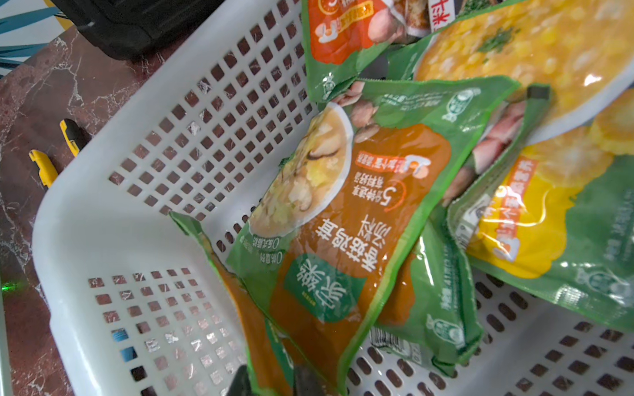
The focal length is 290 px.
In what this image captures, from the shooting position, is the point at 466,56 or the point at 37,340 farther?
the point at 37,340

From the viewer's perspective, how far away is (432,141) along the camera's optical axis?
14.2cm

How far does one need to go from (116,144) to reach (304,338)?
140 mm

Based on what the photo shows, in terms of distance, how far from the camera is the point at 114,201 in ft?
0.530

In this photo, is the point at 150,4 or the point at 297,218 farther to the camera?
the point at 150,4

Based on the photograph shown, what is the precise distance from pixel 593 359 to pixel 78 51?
0.507 m

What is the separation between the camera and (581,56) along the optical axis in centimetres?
14.2

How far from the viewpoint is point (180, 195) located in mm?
194

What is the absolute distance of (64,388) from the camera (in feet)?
0.697

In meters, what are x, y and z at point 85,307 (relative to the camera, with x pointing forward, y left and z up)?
(0.126, 0.114, -0.050)

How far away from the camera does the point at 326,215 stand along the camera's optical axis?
16.5 centimetres

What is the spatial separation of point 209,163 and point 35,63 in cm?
32.9

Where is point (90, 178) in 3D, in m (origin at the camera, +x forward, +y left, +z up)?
(0.147, 0.127, 0.010)

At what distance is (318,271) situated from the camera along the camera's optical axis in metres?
0.152

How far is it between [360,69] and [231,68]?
0.282ft

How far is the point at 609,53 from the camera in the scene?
5.38 inches

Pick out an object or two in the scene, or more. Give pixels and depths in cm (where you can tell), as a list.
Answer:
- white perforated basket (80,246): 14.4 cm
- green-and-orange packet (255,331)
- mushroom-soup packet (337,227): 15.8 cm

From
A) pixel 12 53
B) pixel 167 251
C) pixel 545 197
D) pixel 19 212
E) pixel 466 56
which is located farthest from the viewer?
pixel 12 53
